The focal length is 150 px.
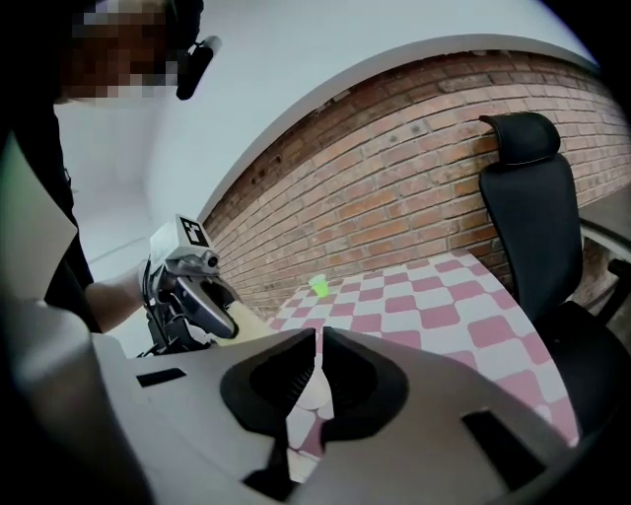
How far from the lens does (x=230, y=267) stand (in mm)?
1177

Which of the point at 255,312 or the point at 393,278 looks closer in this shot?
the point at 393,278

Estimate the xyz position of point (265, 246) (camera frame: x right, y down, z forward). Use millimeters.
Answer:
(-306, -52, 872)

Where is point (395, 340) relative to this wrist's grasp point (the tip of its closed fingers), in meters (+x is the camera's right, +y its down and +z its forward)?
(0.182, 0.137, 0.171)

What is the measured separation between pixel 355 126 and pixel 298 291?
0.805 meters

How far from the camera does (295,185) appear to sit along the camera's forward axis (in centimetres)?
64.2

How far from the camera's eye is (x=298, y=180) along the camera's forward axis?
627 mm

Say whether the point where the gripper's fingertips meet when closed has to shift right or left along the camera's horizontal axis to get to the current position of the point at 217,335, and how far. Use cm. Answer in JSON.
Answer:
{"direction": "left", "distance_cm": 11.5}

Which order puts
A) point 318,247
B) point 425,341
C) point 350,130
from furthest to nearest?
point 318,247 > point 350,130 > point 425,341

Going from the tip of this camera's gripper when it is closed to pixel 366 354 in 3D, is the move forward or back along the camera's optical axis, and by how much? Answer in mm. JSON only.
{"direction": "back", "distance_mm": 38}

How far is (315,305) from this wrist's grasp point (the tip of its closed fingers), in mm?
501

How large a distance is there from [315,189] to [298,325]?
549mm

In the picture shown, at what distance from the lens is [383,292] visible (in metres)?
0.463

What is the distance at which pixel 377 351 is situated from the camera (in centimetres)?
6.9

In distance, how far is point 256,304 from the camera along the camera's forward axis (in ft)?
3.915

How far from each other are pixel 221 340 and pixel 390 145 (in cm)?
67.9

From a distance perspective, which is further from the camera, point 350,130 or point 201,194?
point 201,194

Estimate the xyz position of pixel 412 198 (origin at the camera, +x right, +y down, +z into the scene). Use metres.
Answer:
(0.344, -0.200, 0.459)

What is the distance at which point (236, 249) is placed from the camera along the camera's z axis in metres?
1.032

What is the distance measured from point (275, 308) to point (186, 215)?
104.7 cm

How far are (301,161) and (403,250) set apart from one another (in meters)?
0.568

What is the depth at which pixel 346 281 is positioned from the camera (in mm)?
658

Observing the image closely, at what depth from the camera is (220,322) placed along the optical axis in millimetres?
149

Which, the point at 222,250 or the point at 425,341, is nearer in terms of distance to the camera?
the point at 425,341

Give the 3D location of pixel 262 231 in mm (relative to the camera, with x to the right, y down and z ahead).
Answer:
(-313, -137, 836)

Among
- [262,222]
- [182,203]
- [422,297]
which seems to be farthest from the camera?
[182,203]

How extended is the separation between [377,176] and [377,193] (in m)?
0.065
